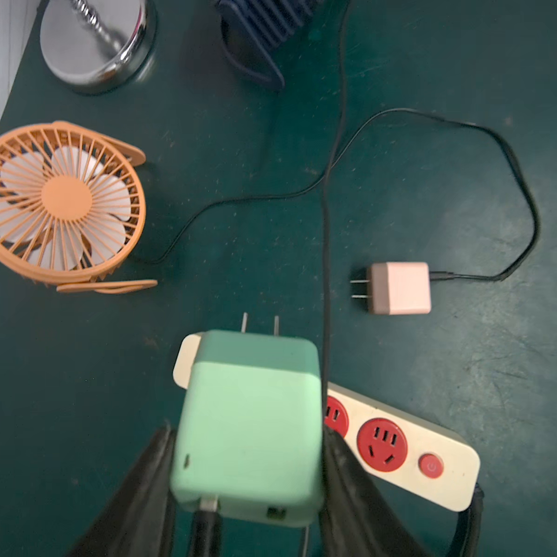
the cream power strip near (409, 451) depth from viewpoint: 0.236 m
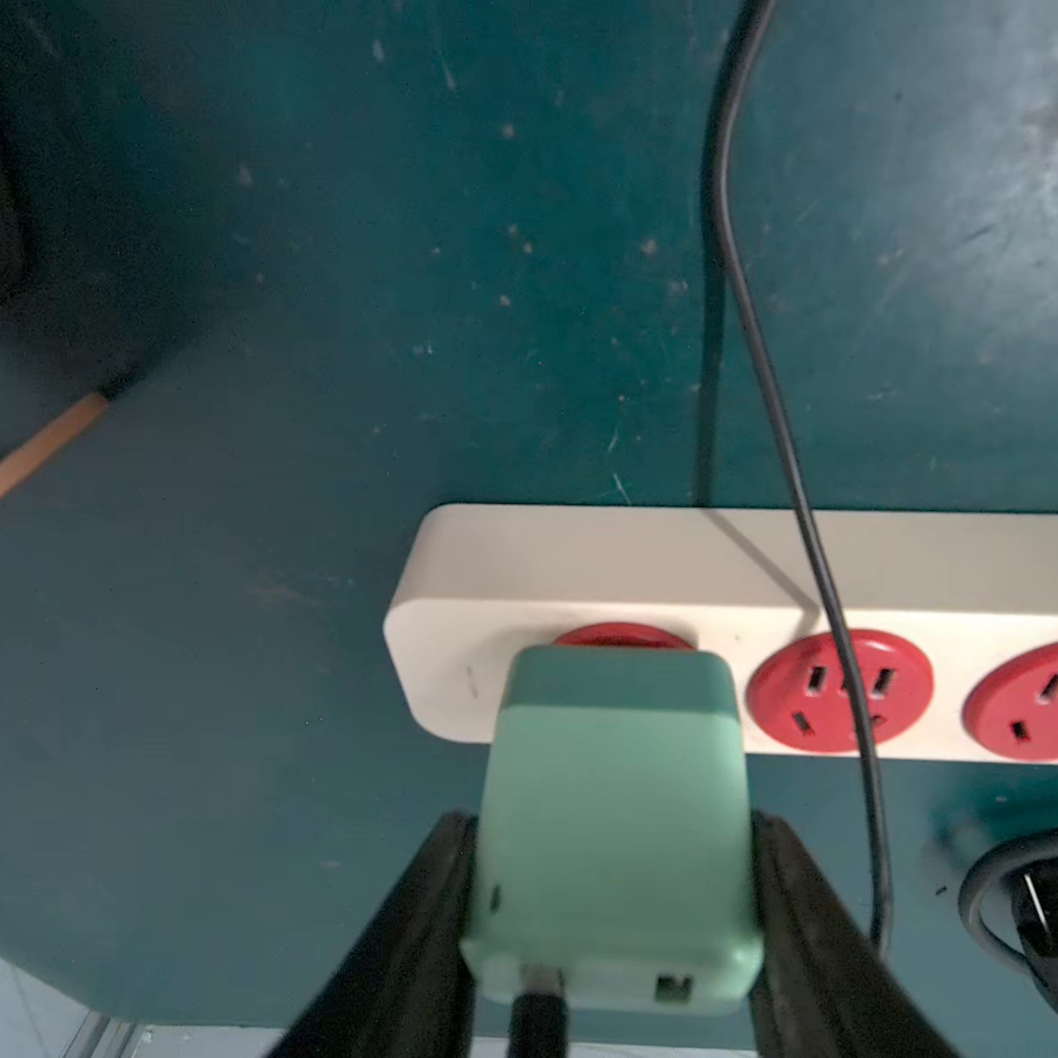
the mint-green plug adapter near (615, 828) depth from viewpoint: 0.082 m
